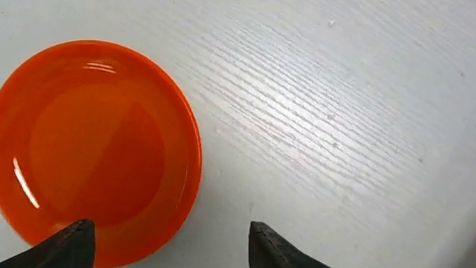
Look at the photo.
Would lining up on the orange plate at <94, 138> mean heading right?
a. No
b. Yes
a.
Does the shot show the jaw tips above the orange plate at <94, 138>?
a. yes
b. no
b.
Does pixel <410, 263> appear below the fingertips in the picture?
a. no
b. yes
b.
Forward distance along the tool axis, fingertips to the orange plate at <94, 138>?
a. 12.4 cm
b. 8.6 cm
a.
